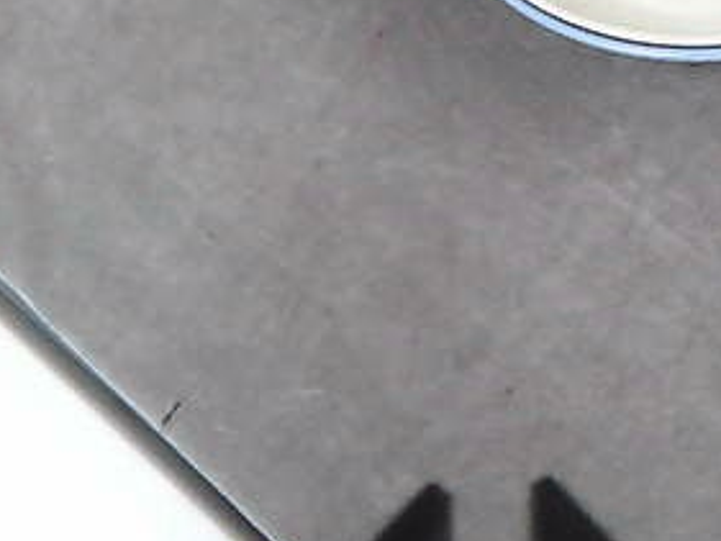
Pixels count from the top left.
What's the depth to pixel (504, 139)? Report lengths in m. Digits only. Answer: 0.35
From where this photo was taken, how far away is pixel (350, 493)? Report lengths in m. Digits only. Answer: 0.35
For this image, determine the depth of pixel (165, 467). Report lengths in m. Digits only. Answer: 0.38
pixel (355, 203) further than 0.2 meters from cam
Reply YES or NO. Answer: YES
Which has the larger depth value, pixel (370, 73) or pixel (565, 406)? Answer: pixel (370, 73)
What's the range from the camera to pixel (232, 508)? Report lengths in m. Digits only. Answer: 0.37
